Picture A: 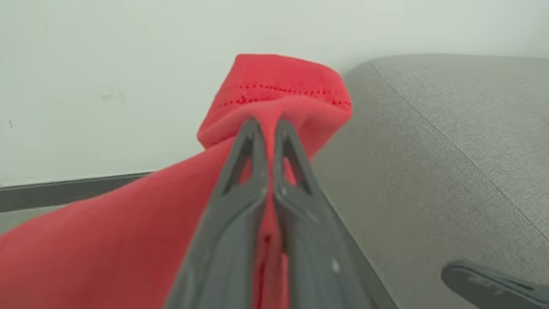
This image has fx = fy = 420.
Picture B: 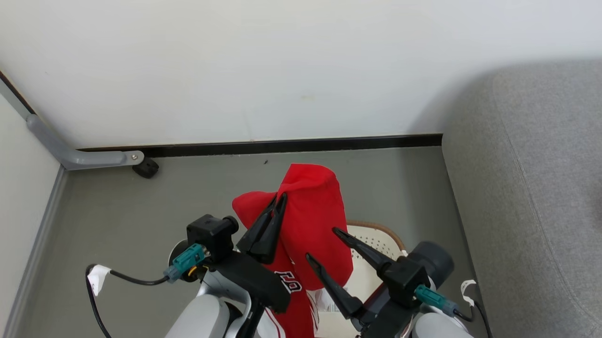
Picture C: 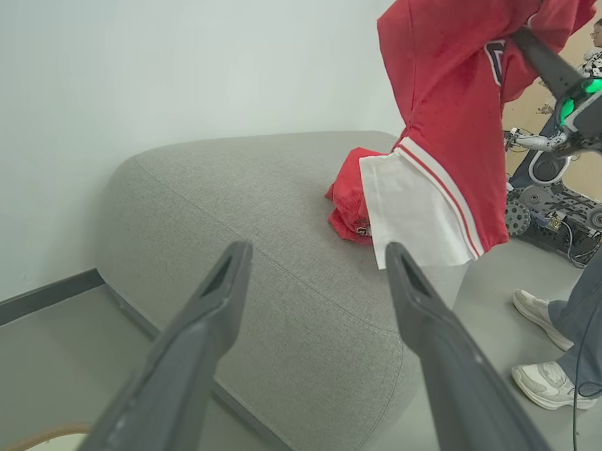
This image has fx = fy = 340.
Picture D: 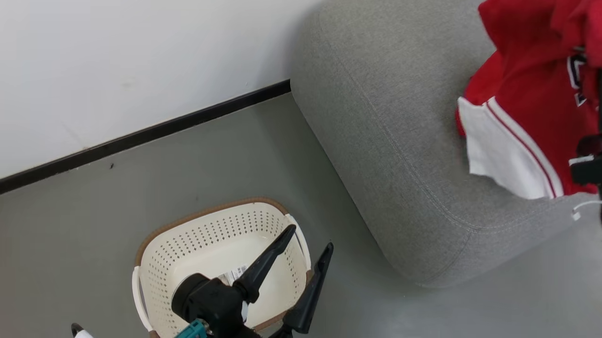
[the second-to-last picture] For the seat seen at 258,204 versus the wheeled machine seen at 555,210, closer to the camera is the seat.
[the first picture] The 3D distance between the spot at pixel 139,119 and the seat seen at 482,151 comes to 48.2 centimeters.
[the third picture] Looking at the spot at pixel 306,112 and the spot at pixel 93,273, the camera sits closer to the spot at pixel 93,273.
